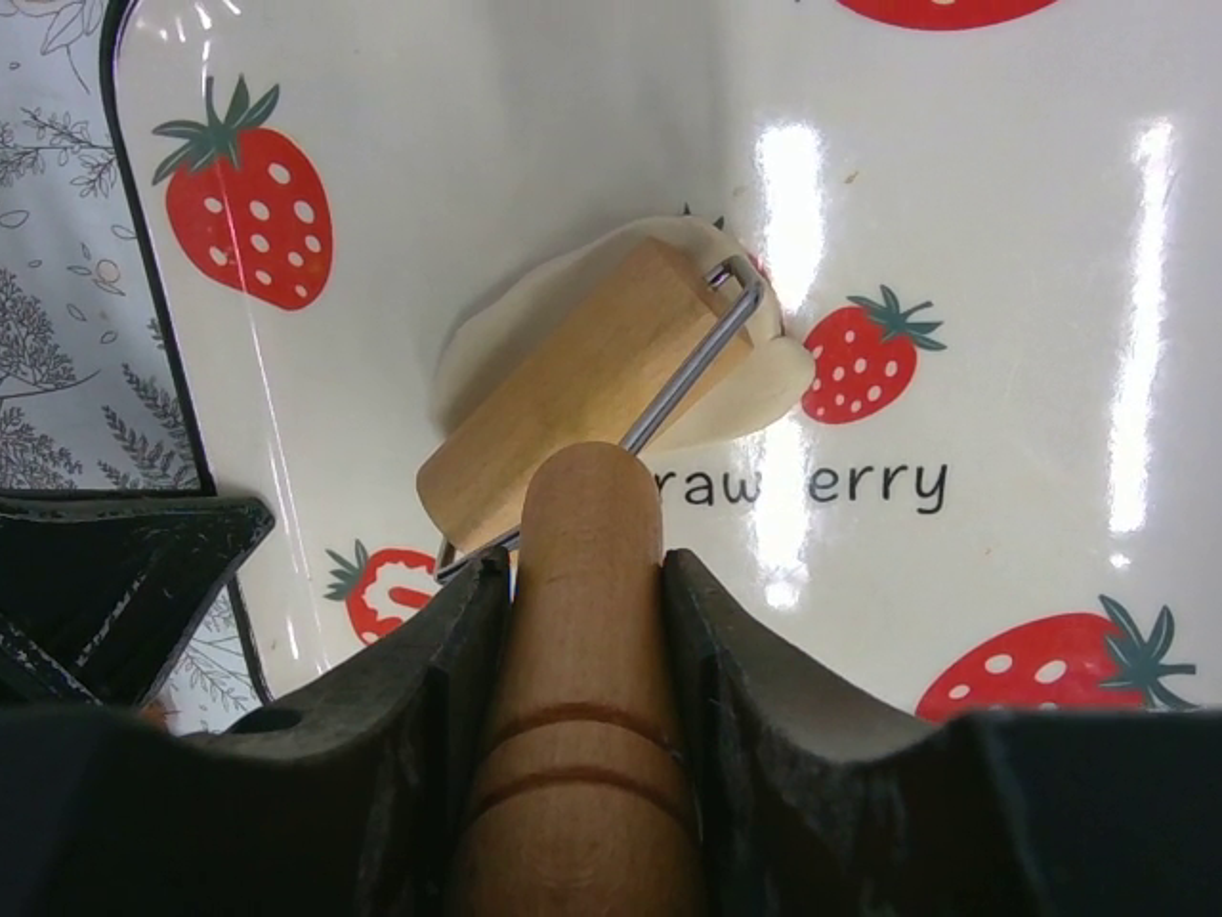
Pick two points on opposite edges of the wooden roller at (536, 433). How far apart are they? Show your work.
True span ≈ 10.2 cm
Opposite edges: (440, 530), (699, 271)
Span in the image = √((699 − 440)² + (530 − 271)²) = 366 px
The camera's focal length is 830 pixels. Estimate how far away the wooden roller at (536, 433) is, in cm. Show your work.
Distance = focal length × true span ÷ span in the image = 830 × 10.2 ÷ 366 = 23.1 cm
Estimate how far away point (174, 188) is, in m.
0.242
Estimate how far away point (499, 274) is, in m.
0.239
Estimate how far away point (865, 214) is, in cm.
22.2
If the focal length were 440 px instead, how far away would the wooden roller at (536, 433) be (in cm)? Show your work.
Distance = focal length × true span ÷ span in the image = 440 × 10.2 ÷ 366 = 12.3 cm
